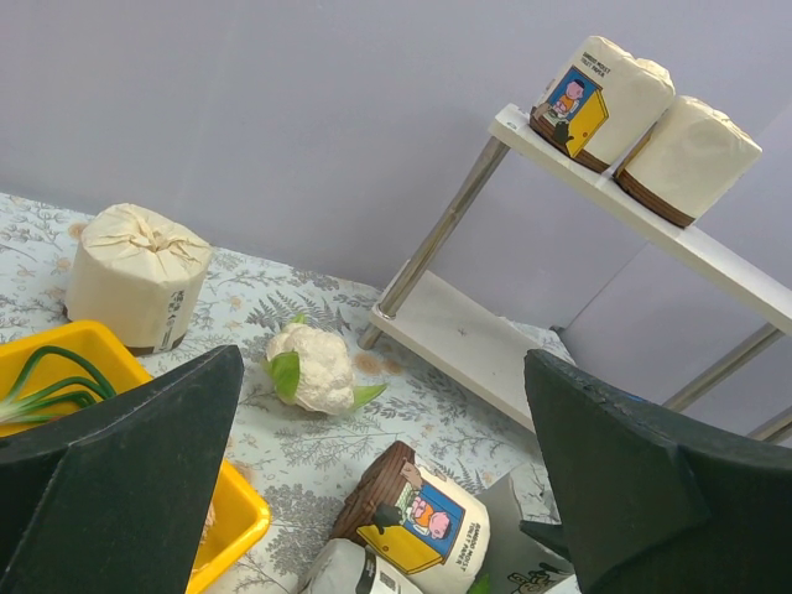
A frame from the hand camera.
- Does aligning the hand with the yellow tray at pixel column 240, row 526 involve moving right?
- No.
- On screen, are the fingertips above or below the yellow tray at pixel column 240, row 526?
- Above.
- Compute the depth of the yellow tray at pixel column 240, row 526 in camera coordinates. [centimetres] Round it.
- 38 centimetres.
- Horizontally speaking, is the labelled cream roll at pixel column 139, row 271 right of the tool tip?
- No.
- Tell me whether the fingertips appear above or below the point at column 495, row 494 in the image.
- Above.
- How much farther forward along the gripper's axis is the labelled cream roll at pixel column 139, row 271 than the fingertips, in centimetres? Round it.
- 22 centimetres.
